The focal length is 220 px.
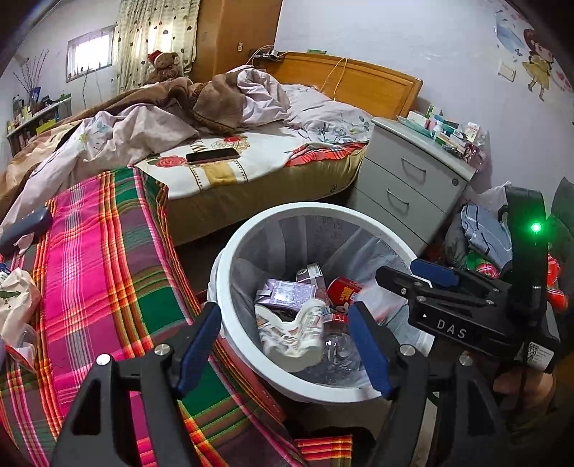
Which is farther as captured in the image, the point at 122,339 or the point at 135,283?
the point at 135,283

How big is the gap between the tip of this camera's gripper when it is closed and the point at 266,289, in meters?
0.139

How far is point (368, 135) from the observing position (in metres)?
0.814

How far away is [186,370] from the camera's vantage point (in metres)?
0.067

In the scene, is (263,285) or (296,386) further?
(263,285)

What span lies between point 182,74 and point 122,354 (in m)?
2.645

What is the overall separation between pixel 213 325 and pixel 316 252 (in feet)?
0.835

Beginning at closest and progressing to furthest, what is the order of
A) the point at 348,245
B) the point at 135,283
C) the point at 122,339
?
1. the point at 122,339
2. the point at 135,283
3. the point at 348,245

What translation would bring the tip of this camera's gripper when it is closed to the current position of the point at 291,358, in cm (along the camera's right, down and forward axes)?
(0.7, 5.9, 4.1)

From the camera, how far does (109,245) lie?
19.9 centimetres

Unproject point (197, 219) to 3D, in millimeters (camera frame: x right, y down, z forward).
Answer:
(-229, -75, 552)

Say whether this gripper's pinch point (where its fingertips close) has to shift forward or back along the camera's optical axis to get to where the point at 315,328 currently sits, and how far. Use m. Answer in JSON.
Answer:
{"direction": "forward", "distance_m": 0.068}

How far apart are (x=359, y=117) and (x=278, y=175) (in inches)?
21.27

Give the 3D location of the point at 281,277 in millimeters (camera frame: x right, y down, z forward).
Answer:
(-4, 47, 354)

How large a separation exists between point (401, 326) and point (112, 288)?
1.089ft

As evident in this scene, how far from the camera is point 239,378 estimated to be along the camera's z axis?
0.166 m

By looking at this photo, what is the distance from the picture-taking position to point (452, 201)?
540 mm

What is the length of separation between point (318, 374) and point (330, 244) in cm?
19.4

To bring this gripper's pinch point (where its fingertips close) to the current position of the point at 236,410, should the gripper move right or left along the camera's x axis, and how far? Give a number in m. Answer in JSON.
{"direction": "left", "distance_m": 0.034}

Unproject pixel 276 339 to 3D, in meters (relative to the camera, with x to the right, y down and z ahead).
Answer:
(-0.007, 0.084, 0.192)

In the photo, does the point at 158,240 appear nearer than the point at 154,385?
No

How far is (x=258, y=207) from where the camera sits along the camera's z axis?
0.654 metres

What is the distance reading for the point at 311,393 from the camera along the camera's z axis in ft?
0.441

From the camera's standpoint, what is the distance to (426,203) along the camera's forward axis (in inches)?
24.41

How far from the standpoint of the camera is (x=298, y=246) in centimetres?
32.4

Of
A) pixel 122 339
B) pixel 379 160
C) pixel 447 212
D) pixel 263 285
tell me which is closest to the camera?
pixel 122 339

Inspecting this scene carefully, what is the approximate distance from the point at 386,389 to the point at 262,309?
0.577 ft
